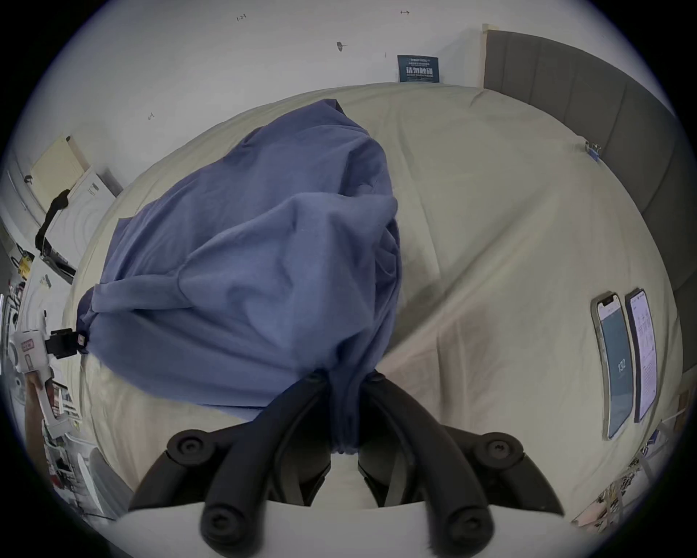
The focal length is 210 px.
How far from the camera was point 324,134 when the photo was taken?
205mm

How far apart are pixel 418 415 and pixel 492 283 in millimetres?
116

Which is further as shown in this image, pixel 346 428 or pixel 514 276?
pixel 514 276

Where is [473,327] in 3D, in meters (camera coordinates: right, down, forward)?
(0.084, 0.032, 0.120)

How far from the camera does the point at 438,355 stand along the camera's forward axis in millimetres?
117

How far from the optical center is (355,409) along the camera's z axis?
87 millimetres

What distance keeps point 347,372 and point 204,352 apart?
12.0 cm

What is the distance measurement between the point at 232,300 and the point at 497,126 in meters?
0.454

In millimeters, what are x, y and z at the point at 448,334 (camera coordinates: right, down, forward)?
(65, 36, 121)

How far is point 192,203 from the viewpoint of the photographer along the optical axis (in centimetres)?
22.2

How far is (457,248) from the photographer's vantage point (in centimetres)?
14.7

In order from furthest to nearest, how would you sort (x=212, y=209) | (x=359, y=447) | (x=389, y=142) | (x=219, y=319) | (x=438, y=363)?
(x=389, y=142) → (x=212, y=209) → (x=219, y=319) → (x=438, y=363) → (x=359, y=447)

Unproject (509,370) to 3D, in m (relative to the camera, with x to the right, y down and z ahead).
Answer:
(0.108, 0.061, 0.102)

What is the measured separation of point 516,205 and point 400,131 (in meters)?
0.192

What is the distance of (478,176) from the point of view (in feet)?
0.587

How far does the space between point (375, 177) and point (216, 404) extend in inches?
9.27

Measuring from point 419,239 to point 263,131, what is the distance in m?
0.260

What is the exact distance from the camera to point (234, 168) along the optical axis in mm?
233

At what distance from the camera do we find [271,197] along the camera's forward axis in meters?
0.190

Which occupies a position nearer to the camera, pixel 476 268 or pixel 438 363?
pixel 438 363

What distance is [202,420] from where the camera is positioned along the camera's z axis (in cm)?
11.7

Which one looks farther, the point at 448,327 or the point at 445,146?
the point at 445,146

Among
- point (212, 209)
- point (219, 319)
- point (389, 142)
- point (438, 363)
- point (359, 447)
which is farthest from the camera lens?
point (389, 142)
